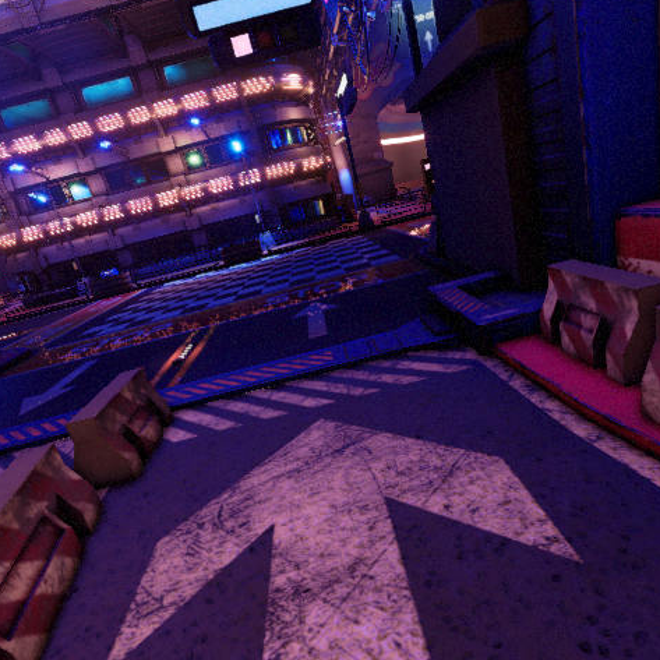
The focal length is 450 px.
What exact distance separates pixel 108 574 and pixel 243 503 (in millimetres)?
1154

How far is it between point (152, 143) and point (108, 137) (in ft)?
8.51

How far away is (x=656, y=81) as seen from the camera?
4.89 metres

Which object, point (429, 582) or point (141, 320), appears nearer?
point (429, 582)

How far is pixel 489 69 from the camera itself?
643cm

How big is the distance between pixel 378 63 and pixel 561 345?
162 feet

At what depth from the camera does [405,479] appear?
374cm

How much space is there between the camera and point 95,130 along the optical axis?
25.7 metres

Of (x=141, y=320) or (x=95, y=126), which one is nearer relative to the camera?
(x=141, y=320)

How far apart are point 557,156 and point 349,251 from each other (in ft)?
42.2

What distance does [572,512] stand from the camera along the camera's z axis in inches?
117

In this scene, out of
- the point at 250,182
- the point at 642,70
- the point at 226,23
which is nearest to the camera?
the point at 642,70

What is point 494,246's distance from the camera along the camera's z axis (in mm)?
7782

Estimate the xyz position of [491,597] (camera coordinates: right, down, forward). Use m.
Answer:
(0.93, 1.54, 2.54)

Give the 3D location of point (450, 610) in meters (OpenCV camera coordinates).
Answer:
(0.69, 1.61, 2.53)

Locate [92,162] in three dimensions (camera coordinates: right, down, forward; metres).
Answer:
(-14.20, -9.98, 26.89)

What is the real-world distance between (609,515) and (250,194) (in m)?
27.8

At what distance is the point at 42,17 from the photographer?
2485cm

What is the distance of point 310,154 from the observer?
28632 millimetres

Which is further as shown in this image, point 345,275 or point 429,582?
point 345,275

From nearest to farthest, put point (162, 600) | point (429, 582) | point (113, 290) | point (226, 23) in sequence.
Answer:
point (429, 582) < point (162, 600) < point (226, 23) < point (113, 290)

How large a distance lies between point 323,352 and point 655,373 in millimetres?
4535

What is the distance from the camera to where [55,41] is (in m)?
22.7
